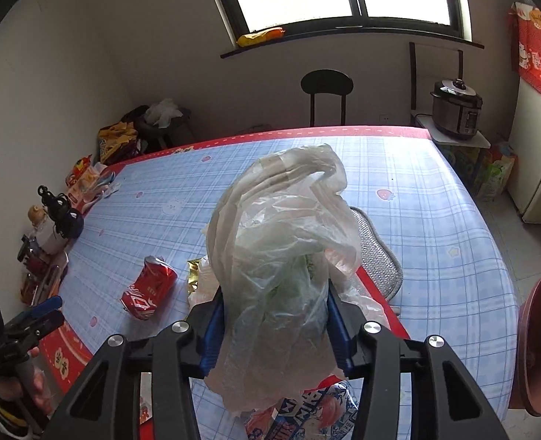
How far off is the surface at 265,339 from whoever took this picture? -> approximately 9.0 centimetres
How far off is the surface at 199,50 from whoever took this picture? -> approximately 99.2 centimetres
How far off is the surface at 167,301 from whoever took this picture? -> approximately 31.6 centimetres
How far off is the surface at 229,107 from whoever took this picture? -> approximately 127.6 centimetres
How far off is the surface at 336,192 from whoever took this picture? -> approximately 11.9 centimetres
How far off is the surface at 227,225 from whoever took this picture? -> approximately 9.9 centimetres
